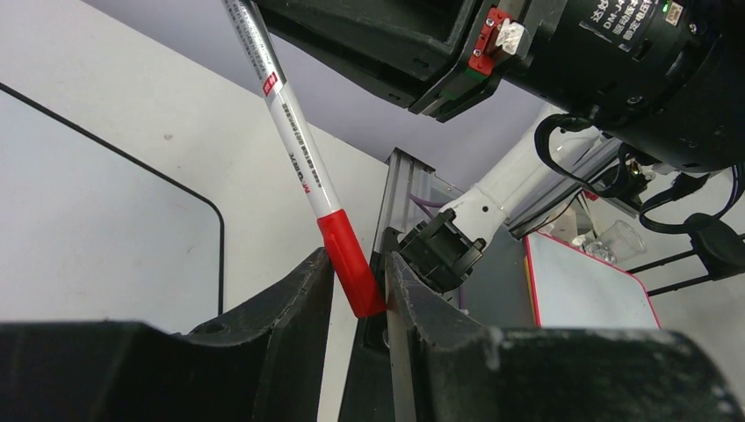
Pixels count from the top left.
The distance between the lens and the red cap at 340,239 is 13.1 cm.
